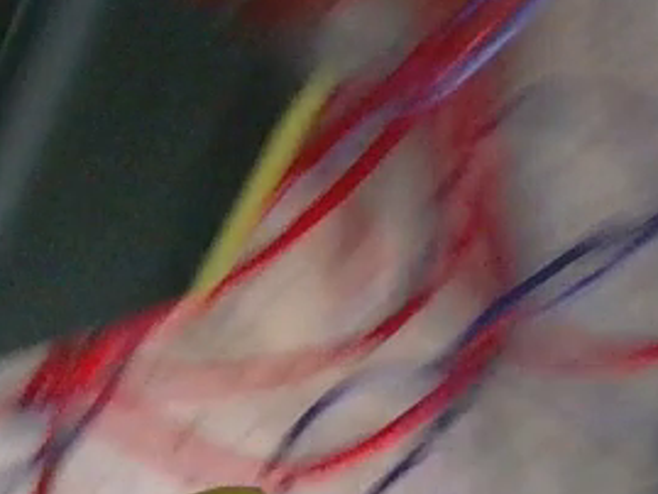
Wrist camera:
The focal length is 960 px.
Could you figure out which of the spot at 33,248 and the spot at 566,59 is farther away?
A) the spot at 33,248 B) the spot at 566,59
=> B)
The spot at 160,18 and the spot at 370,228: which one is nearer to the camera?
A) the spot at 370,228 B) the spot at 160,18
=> B)
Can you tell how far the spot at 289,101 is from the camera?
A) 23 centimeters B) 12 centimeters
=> B)
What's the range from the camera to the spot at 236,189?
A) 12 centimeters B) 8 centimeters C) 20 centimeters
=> A)
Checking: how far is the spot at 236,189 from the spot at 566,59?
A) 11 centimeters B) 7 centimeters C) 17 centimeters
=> B)
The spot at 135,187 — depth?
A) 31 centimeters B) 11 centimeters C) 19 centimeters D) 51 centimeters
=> B)
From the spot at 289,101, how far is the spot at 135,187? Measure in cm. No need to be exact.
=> 2 centimeters
